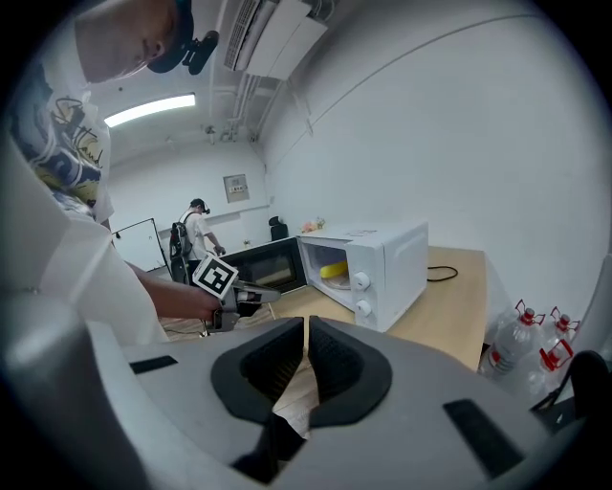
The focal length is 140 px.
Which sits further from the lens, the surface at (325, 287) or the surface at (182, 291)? the surface at (325, 287)
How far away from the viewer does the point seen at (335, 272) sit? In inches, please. 23.6 inches
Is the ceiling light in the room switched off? No, it is lit.
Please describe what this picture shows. A wide-angle view from a gripper shows a white microwave with its door open on a wooden table, with a person close by on the left, another person in the background, and clear bottles with red caps on the right.
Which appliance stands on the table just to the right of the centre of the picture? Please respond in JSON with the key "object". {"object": "microwave"}
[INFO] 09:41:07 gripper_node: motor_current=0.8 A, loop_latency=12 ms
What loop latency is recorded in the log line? 12 ms
